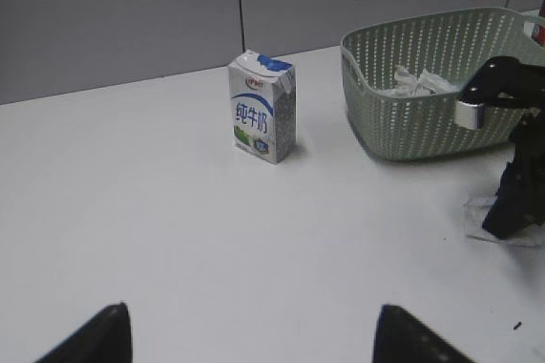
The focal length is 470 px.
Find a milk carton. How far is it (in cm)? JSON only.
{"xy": [262, 81], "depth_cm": 45.8}
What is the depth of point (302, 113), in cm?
59.9
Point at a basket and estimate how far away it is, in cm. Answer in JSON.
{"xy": [450, 45], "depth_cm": 58.4}
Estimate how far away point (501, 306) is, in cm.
38.4
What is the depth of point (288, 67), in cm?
46.0
